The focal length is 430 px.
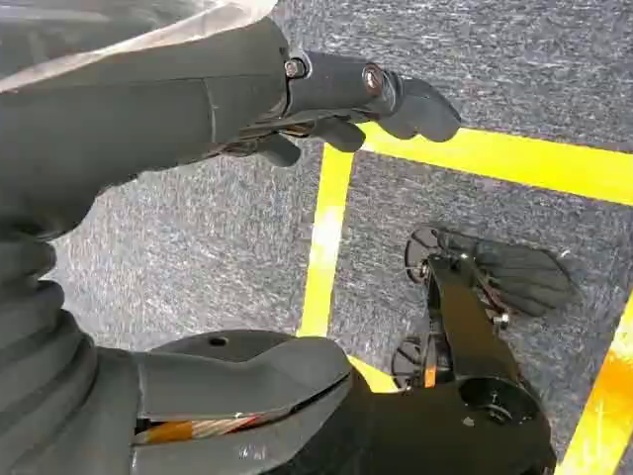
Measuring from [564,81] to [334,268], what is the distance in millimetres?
453

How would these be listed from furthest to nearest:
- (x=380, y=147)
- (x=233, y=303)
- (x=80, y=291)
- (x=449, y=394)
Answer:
(x=80, y=291)
(x=233, y=303)
(x=380, y=147)
(x=449, y=394)

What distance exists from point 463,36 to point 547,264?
33.0 cm

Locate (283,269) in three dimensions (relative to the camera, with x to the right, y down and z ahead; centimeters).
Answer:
(-6.3, 6.3, 83.8)

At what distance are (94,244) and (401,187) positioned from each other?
93.8cm

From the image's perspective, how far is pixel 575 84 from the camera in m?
0.50

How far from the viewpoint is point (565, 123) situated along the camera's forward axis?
0.51 m

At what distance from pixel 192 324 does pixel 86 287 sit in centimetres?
45.2

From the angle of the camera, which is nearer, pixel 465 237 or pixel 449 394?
pixel 449 394

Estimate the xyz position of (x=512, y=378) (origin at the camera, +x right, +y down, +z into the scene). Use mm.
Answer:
(130, 94, 270)

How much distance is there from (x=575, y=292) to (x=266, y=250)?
54.7 cm

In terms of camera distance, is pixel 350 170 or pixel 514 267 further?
pixel 350 170

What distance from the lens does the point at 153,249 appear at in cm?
106.5

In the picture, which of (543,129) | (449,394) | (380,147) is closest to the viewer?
(449,394)

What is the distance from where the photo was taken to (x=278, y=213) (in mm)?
822

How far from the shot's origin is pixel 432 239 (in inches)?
24.88

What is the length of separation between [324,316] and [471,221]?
0.33 meters

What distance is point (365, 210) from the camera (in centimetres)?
70.4

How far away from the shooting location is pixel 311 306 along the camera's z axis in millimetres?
809

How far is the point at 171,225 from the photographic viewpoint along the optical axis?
101.0cm

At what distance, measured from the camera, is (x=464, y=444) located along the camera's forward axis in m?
0.21

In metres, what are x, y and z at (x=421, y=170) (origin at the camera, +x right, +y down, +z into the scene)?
(0.160, -0.101, 0.633)

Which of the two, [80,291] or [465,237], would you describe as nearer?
[465,237]
